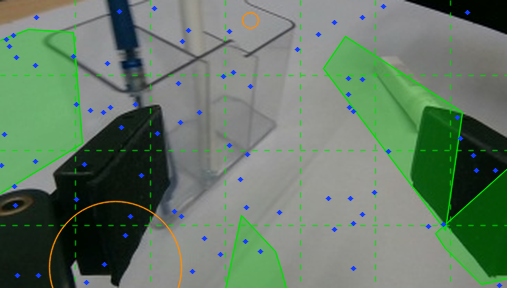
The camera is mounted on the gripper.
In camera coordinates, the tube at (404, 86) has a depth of 29.1 cm.
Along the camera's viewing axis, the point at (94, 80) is 13.8 cm out.
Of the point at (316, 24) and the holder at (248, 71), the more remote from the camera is the point at (316, 24).
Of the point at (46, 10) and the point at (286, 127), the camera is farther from the point at (46, 10).
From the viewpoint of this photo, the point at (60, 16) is 37.2 cm away.
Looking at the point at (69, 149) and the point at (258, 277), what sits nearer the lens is the point at (258, 277).
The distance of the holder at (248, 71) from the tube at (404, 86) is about 16.8 cm.
